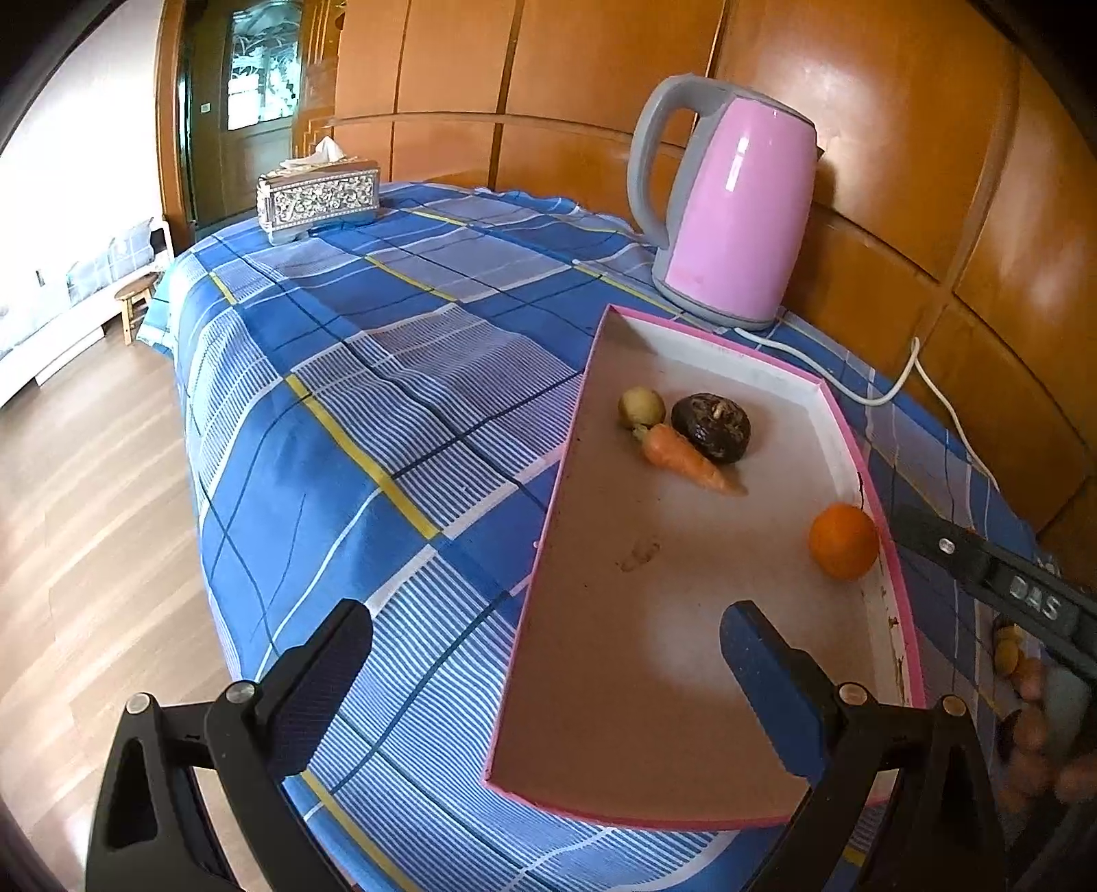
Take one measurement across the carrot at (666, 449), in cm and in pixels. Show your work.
Real span: about 5.5 cm
Opposite edges: (637, 426), (719, 491)
Span in pixels = sqrt((719 - 637)^2 + (491 - 426)^2) = 105 px
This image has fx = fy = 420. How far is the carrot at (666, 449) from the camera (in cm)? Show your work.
Depth = focal length * real span / span in pixels = 420 * 5.5 / 105 = 22.0 cm
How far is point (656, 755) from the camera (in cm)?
12.1
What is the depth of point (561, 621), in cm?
15.3
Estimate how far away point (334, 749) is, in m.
0.130
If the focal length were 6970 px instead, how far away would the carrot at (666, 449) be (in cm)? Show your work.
Depth = focal length * real span / span in pixels = 6970 * 5.5 / 105 = 365.1 cm
